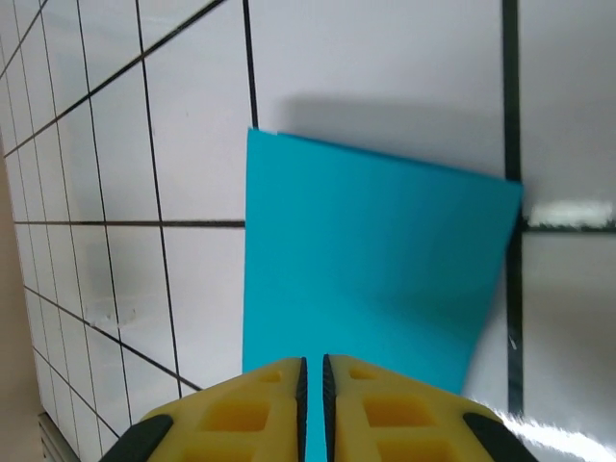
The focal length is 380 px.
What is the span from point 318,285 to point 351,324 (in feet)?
0.062

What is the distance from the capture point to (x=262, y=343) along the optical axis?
0.558ft

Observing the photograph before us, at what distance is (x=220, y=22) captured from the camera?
0.552 feet

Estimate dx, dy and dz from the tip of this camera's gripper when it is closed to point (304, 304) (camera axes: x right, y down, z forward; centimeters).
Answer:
(-0.3, -0.8, 5.3)

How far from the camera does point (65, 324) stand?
0.437 m

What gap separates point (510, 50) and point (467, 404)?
8.2 cm

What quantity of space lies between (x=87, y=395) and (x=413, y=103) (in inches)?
18.06

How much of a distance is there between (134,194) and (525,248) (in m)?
0.238

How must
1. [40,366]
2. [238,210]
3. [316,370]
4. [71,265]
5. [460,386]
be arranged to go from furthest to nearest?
[40,366], [71,265], [238,210], [316,370], [460,386]

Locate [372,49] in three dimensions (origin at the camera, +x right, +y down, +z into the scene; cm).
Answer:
(2.0, -5.8, 11.8)

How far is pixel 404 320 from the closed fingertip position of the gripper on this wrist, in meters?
0.037

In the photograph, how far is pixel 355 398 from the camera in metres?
0.068

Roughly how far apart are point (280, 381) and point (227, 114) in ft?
0.438

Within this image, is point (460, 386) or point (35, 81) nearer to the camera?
point (460, 386)

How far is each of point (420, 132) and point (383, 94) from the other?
0.018m

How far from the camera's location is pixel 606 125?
3.20 inches

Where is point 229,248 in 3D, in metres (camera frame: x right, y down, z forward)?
(-0.038, 0.007, 0.186)

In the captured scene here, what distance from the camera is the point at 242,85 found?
0.538 ft

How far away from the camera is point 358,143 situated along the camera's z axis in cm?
12.6

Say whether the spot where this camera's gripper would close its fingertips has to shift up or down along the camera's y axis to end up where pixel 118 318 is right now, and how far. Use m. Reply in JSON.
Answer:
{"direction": "down", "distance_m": 0.034}

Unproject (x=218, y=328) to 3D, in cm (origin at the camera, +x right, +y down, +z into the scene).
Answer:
(-4.8, 5.0, 20.3)

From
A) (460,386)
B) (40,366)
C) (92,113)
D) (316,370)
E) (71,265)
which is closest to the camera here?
(460,386)

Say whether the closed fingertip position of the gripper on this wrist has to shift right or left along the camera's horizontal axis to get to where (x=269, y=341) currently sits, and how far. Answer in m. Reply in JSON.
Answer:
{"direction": "left", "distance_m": 0.019}

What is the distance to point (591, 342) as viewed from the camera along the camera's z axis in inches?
3.47

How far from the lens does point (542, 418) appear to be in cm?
9.7

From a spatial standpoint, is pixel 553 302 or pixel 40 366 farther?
pixel 40 366

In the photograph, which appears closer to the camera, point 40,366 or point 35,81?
point 35,81
